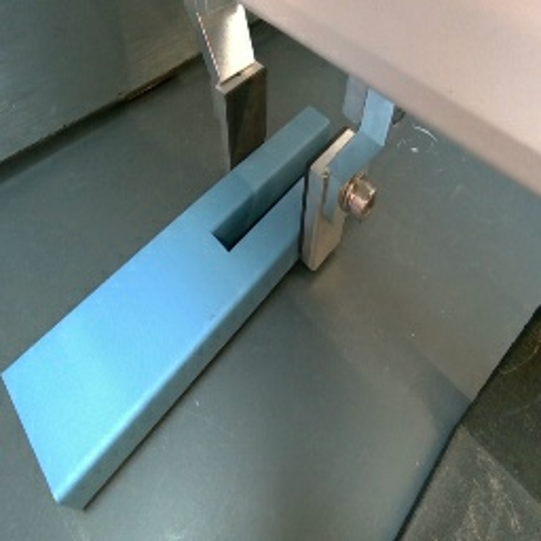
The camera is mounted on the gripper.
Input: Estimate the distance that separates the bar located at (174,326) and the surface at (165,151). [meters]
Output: 0.094 m
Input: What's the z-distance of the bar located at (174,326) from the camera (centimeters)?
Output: 11.6 cm
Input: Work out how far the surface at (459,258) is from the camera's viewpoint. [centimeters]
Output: 14.4 cm
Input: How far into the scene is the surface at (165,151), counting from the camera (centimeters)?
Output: 18.1 cm
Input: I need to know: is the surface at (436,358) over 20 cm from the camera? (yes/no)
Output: no
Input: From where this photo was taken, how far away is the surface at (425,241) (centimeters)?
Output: 14.9 cm
